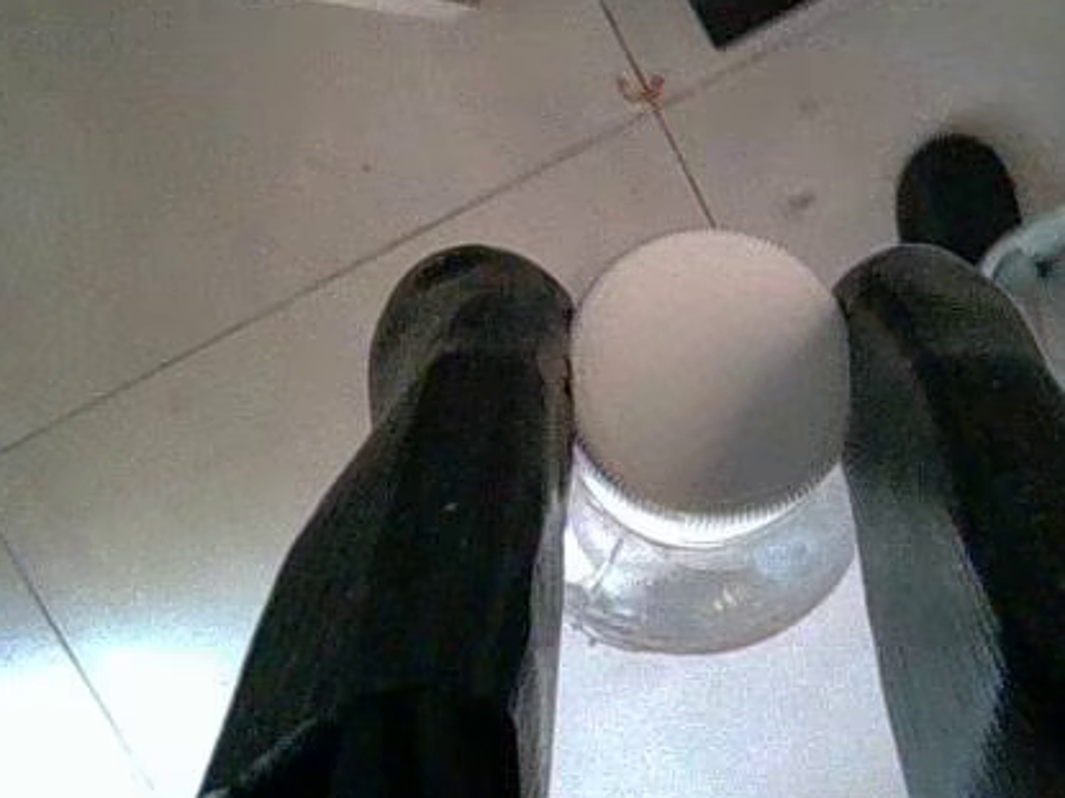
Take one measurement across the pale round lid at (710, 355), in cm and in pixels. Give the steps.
True size ≈ 2.7 cm
Endpoints: (710, 232), (710, 514)
Size in pixels = 514 - 232 = 282 px
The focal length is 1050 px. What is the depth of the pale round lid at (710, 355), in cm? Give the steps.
Distance from the camera = focal length × true size / size in pixels = 1050 × 2.7 / 282 = 10.1 cm
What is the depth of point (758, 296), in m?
0.097
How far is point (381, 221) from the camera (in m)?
0.724
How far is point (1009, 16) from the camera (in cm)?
61.8
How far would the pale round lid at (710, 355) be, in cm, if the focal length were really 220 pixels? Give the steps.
Distance from the camera = focal length × true size / size in pixels = 220 × 2.7 / 282 = 2.1 cm
